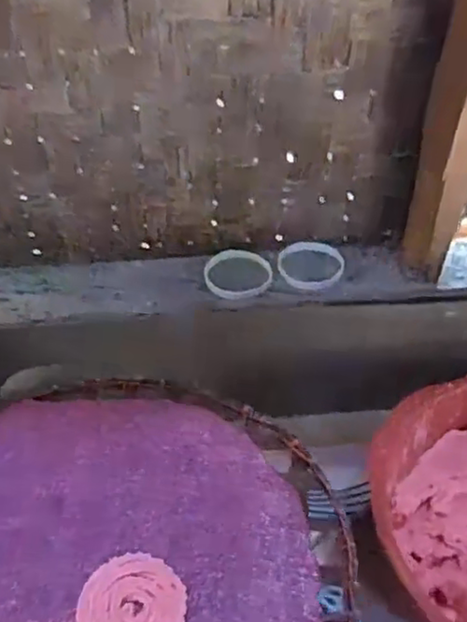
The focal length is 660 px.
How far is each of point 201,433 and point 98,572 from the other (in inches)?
6.14

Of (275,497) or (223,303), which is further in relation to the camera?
(223,303)

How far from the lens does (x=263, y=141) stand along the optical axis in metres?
0.84

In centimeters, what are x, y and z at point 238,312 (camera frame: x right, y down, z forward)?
(0.7, 0.6, 87.2)

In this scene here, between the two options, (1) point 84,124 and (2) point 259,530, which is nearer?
(2) point 259,530

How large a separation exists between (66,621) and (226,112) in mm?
578

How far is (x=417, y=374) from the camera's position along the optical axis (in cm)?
88.3

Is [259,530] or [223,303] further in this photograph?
[223,303]

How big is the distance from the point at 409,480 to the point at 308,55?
477mm

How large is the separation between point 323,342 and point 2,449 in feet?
1.52

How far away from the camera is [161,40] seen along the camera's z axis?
0.72 meters

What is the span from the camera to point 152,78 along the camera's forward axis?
2.475 feet

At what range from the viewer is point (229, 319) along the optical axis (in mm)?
869

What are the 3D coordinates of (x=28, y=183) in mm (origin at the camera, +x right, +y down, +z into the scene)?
(-244, -145, 827)

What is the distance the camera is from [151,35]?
28.38 inches

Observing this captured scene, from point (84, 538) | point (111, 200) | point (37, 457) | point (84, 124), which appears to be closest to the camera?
point (84, 538)

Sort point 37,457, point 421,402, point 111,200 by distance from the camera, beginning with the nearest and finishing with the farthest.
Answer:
point 37,457 → point 421,402 → point 111,200

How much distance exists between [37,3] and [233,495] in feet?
1.63

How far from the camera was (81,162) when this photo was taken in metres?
0.82

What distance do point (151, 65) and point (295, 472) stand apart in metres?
0.46

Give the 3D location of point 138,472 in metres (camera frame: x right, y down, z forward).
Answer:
(-0.080, 0.137, 0.541)

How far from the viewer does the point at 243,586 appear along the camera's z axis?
0.47 metres

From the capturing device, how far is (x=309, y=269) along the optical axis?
907 millimetres
